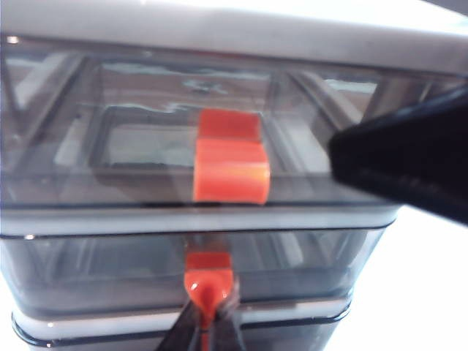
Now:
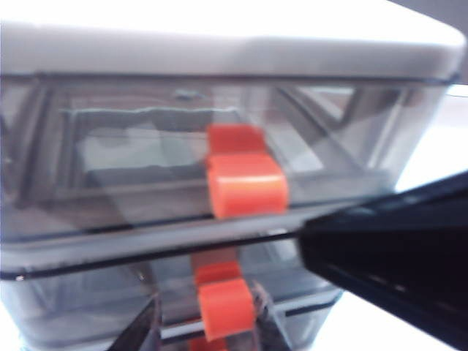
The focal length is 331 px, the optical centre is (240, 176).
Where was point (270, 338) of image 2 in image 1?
on the gripper
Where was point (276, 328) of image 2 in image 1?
on the gripper
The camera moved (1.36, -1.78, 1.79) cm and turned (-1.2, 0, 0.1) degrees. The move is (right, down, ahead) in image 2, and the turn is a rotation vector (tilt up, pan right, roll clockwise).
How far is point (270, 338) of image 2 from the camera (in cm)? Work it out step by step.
In image 1: it moves with the camera, so can't triangulate
Estimated depth ≈ 7.9 cm
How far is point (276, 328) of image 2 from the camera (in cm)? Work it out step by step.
In image 1: it moves with the camera, so can't triangulate
Estimated depth ≈ 8.2 cm
